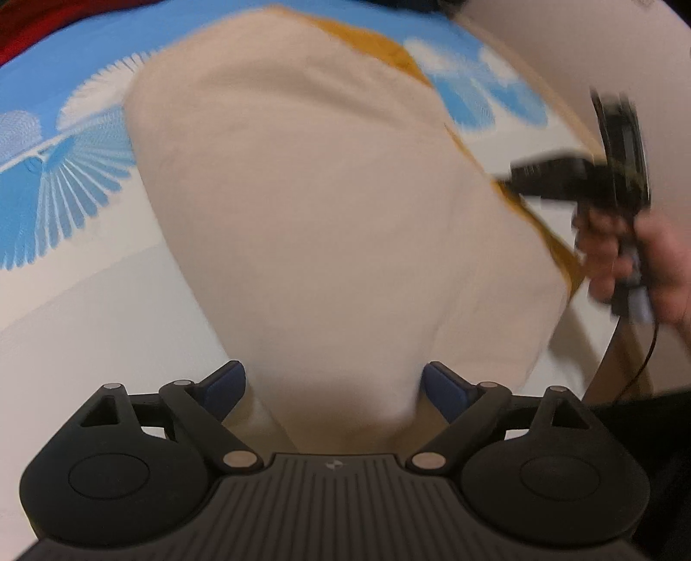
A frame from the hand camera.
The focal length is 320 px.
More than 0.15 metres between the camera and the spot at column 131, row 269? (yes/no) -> yes
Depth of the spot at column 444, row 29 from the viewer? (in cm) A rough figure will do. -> 74
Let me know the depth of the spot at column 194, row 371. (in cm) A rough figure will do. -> 19
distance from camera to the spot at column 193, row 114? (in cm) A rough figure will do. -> 19
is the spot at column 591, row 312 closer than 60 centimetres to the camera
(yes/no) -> yes
